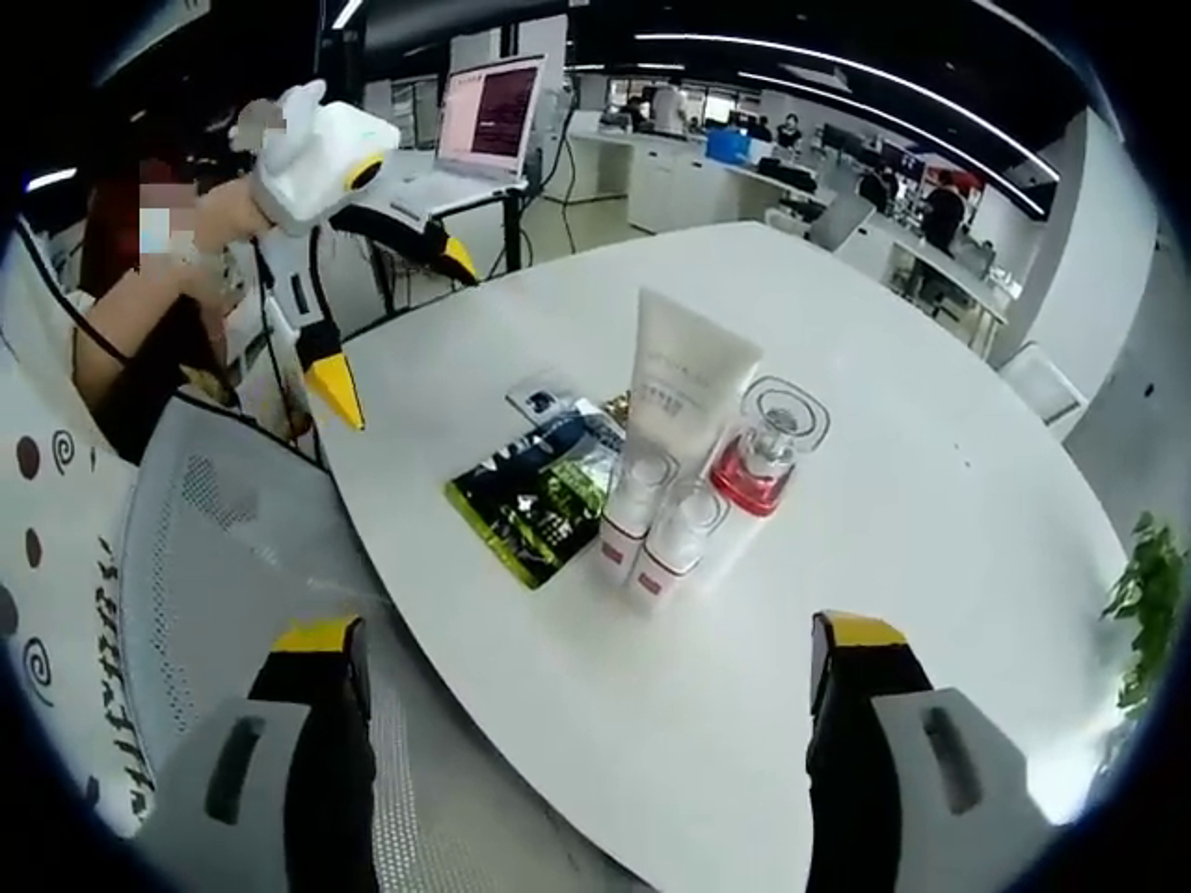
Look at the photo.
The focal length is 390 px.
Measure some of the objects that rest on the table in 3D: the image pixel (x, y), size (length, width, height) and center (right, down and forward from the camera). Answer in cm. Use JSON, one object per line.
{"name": "white squeeze tube", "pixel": [691, 374], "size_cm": [5.7, 5.6, 18.0], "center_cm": [2.1, 2.1, 21.1]}
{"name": "small white bottle", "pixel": [676, 544], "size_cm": [3.1, 2.8, 12.1], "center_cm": [3.8, 7.0, 21.0]}

